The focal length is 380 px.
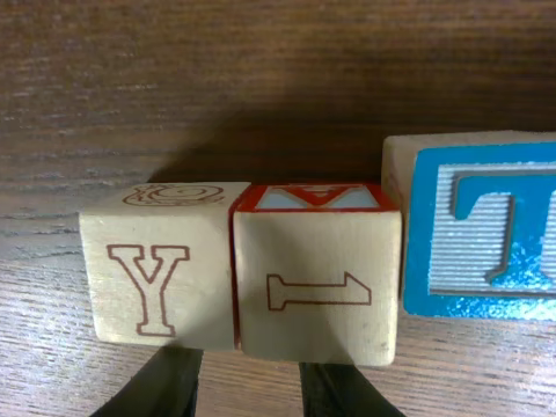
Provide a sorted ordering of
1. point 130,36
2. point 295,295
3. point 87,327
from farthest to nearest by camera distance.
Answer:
point 87,327
point 130,36
point 295,295

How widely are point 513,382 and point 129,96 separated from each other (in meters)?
0.126

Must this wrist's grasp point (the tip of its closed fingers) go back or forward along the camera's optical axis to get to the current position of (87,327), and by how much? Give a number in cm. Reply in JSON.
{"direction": "forward", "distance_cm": 1.9}

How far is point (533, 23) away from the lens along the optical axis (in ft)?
0.276

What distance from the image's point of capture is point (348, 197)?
77 mm

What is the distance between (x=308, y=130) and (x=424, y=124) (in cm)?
2.7

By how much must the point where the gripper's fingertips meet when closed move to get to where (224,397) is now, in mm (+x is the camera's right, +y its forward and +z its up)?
(-9, 20, -24)

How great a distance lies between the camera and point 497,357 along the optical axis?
0.102 metres

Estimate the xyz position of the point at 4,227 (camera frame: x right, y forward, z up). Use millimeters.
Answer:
(-84, 108, -6)

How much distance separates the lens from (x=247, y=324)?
0.073 m

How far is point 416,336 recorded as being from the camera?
0.103 m

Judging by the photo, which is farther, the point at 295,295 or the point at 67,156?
the point at 67,156

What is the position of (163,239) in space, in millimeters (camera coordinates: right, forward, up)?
(-22, 70, -6)

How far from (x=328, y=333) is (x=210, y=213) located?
3.1cm

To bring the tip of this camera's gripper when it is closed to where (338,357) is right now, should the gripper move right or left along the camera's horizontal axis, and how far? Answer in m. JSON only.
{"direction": "right", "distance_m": 0.019}

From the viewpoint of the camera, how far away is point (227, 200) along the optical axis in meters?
0.075

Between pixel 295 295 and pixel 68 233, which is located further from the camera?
pixel 68 233

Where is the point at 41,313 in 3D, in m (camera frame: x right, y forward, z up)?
(-0.076, 0.114, -0.034)

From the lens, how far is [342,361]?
73 millimetres

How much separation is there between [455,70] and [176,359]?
87mm

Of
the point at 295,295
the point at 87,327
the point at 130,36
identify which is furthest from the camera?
the point at 87,327

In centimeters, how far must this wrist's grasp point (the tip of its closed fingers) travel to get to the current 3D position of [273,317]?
2.7

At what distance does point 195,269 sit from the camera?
72mm

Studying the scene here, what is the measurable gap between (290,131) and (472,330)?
0.070 m

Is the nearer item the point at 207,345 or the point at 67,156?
the point at 207,345

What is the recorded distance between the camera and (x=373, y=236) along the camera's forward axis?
0.216ft

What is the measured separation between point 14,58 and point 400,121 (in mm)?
103
